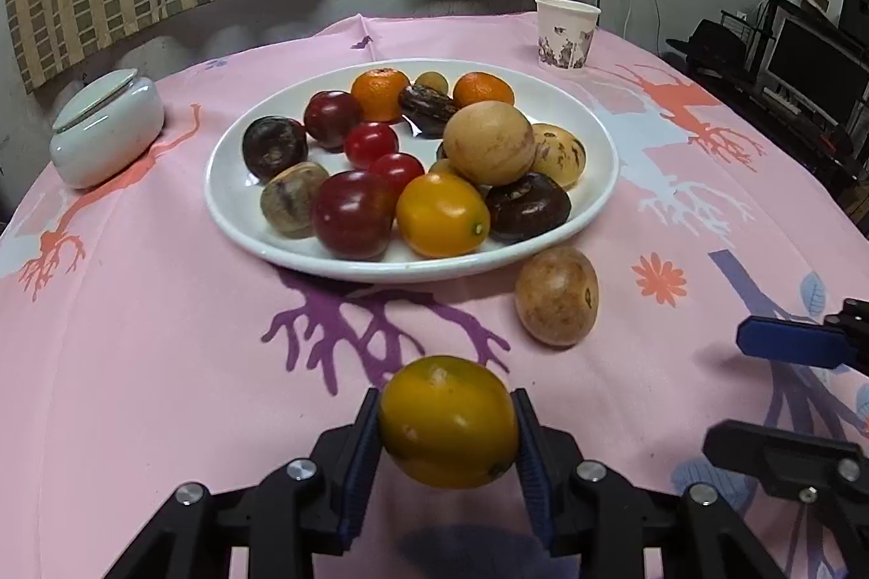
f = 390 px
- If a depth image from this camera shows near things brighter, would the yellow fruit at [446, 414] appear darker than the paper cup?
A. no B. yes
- A
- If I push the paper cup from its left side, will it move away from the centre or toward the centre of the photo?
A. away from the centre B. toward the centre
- A
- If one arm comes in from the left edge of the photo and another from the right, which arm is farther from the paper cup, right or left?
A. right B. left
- B
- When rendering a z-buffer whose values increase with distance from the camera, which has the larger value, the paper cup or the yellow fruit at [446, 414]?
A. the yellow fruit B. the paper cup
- B
